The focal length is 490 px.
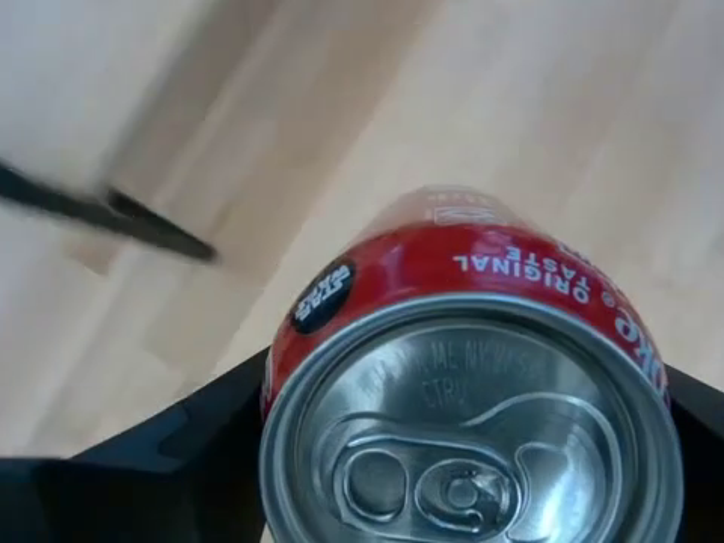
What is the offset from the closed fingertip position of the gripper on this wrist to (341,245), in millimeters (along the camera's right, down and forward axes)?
(-27, -37, 214)

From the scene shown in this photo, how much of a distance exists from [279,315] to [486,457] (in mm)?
267

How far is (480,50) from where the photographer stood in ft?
1.081

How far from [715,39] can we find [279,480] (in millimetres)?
406

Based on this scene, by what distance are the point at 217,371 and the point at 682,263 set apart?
0.313 metres

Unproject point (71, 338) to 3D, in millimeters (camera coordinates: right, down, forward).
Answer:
(-190, 44, 324)

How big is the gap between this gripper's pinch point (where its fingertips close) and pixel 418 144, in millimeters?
243

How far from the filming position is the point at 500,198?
0.321 metres

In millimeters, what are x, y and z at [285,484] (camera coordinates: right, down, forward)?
(-11, 30, 67)

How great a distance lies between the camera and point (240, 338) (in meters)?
0.320

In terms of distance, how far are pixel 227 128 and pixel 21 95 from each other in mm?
143

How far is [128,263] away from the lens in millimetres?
327

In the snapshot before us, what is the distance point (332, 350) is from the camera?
0.064 m

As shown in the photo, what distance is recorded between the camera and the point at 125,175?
33.2 centimetres

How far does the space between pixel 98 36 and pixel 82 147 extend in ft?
0.255

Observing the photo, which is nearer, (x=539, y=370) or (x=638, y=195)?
(x=539, y=370)

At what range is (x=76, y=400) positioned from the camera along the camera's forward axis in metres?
0.321

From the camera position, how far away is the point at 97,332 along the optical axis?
12.75 inches

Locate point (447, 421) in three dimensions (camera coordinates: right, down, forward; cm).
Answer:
(1.1, 2.0, 6.5)

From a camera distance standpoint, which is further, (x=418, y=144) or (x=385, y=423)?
(x=418, y=144)

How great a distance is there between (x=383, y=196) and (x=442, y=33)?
12.0 cm

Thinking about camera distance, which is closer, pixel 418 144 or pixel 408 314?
pixel 408 314

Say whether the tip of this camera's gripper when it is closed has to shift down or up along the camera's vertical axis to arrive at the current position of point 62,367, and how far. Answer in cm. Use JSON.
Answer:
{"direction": "down", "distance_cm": 4.3}

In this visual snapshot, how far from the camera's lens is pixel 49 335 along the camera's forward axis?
0.325 metres

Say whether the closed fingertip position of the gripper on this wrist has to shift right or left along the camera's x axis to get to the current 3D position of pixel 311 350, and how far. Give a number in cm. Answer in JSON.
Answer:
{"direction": "left", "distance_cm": 2.1}
